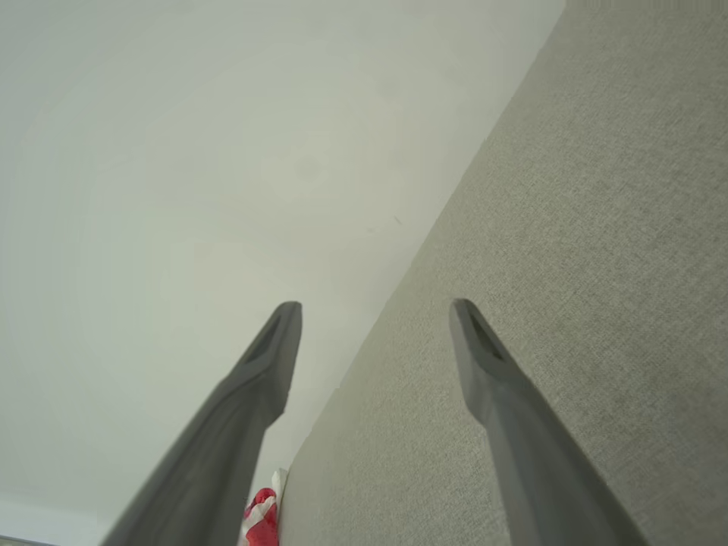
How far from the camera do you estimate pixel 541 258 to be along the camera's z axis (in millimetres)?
220

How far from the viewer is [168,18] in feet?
1.58

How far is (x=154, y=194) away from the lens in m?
0.59

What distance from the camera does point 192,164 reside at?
56.9cm

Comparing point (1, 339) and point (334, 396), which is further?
point (1, 339)

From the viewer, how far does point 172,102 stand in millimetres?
529

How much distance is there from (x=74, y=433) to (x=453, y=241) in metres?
0.98

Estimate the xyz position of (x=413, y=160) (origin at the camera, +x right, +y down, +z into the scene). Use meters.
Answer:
(0.074, -0.165, 0.557)

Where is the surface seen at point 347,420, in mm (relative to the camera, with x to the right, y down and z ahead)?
(-19, 171, 421)

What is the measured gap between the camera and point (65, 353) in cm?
74.2

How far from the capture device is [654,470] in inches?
4.88

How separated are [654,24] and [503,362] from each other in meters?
0.25

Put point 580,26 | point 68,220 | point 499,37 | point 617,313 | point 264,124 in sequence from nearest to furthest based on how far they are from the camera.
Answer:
point 617,313 < point 580,26 < point 499,37 < point 264,124 < point 68,220

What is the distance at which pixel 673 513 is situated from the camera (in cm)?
11.3

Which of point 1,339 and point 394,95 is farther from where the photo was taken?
point 1,339

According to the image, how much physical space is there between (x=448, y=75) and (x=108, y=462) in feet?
3.62

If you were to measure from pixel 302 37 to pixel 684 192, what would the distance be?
47.7cm

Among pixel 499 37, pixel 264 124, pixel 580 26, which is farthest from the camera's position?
pixel 264 124

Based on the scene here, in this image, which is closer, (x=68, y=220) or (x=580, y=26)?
(x=580, y=26)

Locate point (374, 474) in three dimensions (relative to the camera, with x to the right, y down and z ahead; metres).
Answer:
(0.009, 0.174, 0.309)

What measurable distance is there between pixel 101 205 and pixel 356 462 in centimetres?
54.8

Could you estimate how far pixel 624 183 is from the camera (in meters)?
0.18

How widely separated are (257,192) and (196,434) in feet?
1.81
